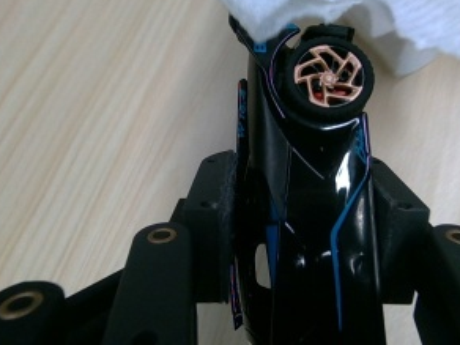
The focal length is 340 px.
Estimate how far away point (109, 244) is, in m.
0.15
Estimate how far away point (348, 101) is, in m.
0.08
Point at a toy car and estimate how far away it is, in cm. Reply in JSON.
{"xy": [304, 210], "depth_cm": 7.9}
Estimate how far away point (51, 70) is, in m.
0.19
